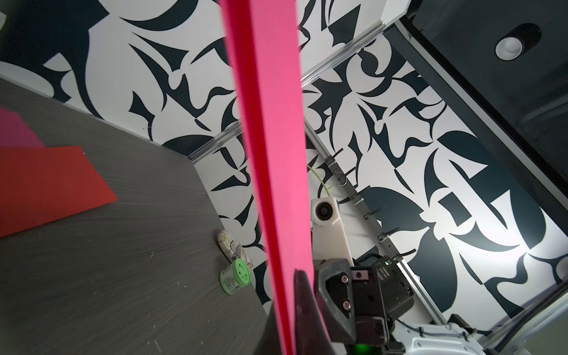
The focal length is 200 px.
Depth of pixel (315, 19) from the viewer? around 62.9 cm
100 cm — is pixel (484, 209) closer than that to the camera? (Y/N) Y
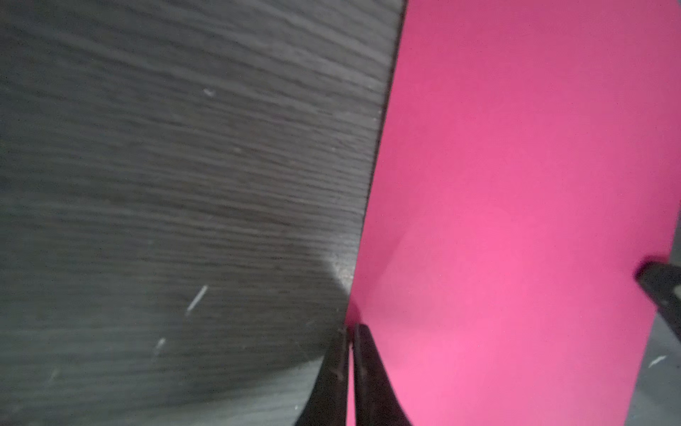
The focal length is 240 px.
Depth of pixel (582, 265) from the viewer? around 11.1 cm
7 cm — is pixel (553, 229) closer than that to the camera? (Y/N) N
